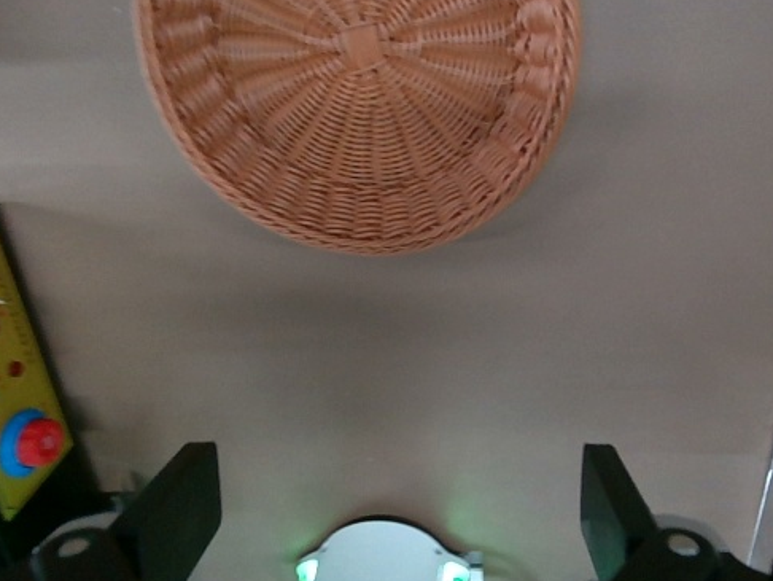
To aim at the basket at (360, 46), where should the TCP go, across and up or down?
Left: 5.2 centimeters, then up: 15.3 centimeters.

